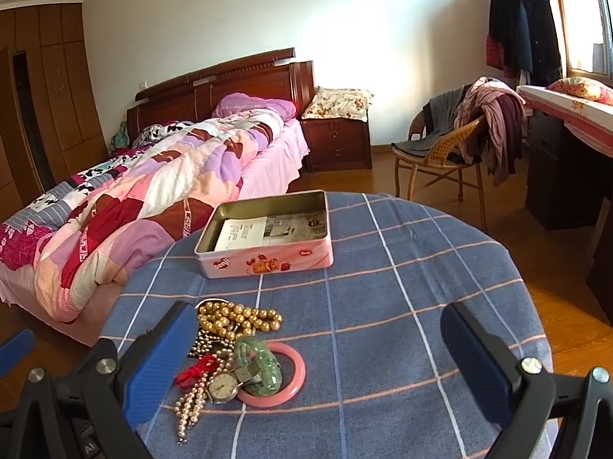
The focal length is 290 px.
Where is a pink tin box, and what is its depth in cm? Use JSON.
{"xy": [305, 253], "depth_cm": 39.0}
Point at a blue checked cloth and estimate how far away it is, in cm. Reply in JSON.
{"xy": [384, 427], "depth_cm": 19.0}
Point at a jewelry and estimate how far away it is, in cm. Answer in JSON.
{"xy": [276, 399], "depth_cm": 23.1}
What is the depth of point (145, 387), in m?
0.064
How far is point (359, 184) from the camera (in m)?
2.105
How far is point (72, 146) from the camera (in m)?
2.387
